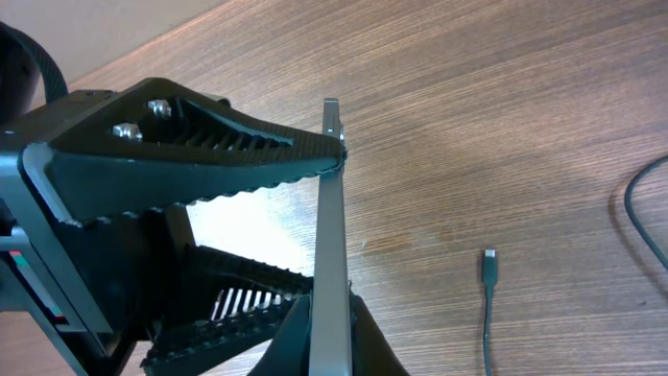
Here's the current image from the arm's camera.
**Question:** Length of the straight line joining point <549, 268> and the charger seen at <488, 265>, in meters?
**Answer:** The segment joining point <549, 268> and the charger seen at <488, 265> has a length of 0.048 m.

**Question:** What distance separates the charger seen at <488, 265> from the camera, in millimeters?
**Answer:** The estimated depth of the charger seen at <488, 265> from the camera is 297 mm.

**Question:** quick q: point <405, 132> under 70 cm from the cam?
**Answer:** Yes.

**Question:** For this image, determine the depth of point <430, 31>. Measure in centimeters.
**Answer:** Along the camera's viewing axis, point <430, 31> is 36.6 cm out.

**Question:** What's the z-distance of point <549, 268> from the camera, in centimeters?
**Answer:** Point <549, 268> appears at a camera distance of 28.4 cm.

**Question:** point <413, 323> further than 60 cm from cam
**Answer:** No.

